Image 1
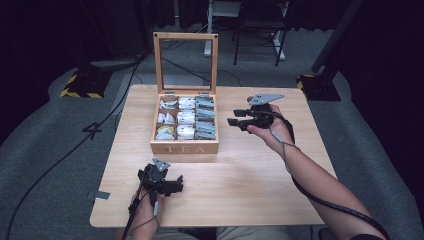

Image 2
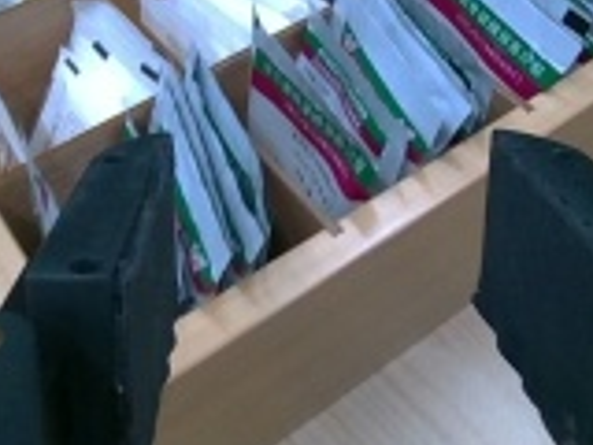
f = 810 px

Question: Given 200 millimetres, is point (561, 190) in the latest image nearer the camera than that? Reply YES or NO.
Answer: YES

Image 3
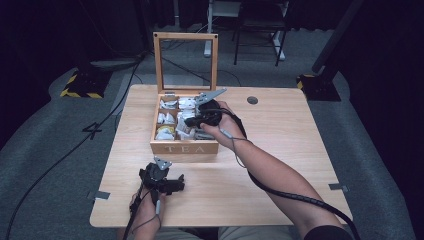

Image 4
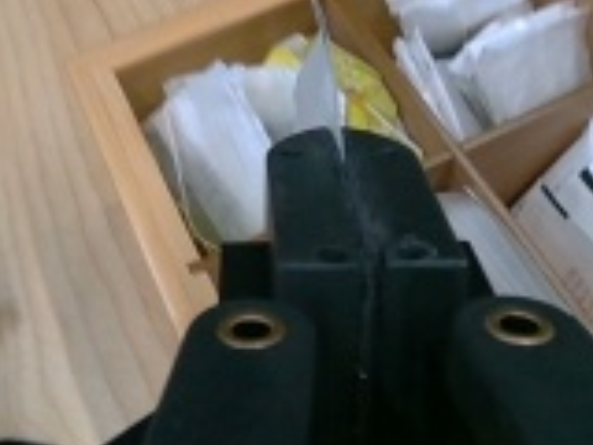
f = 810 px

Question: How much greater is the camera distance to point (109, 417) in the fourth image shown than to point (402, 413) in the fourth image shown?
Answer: around 165 millimetres

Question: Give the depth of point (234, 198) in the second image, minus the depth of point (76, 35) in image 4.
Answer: -136 millimetres

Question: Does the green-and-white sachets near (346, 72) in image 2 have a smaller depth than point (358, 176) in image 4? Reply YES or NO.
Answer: NO

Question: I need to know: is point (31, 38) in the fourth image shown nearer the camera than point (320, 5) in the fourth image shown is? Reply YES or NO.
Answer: NO

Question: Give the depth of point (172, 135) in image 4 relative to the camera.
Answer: around 220 millimetres

